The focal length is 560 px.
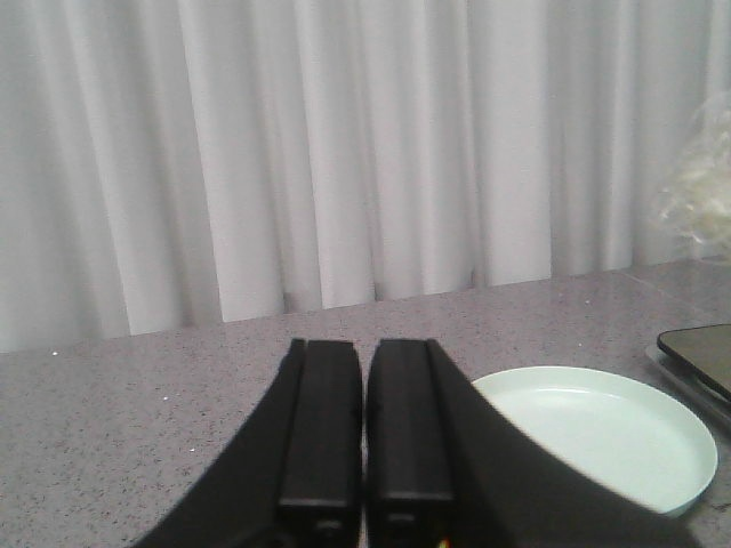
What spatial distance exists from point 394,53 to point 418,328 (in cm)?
33.4

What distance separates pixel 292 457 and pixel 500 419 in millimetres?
30

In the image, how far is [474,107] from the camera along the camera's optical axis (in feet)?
2.43

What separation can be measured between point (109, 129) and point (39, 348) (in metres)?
0.29

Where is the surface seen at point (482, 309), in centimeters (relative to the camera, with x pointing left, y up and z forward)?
(-14.2, -7.5, 68.8)

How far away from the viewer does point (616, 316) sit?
0.63m

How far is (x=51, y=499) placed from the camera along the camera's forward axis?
417 mm

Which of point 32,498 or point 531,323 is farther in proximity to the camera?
point 531,323

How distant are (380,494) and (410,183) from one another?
26.36 inches

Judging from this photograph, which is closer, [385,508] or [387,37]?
[385,508]

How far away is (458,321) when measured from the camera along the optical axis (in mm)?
660

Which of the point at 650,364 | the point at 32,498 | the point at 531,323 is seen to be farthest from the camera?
the point at 531,323

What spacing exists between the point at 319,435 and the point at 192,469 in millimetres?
403

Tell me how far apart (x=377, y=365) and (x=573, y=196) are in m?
0.75

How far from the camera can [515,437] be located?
0.08m

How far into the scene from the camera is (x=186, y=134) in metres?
0.69

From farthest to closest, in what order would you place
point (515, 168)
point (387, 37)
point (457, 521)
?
point (515, 168) → point (387, 37) → point (457, 521)

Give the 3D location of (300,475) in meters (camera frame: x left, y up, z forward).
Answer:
(0.009, -0.030, 0.074)

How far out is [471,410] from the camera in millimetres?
84

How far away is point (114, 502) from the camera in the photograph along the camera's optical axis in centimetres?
40.8

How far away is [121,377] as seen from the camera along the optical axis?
605 millimetres

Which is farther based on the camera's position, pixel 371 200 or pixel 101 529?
pixel 371 200

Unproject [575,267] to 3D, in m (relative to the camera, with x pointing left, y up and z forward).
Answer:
(-0.300, -0.027, 0.809)
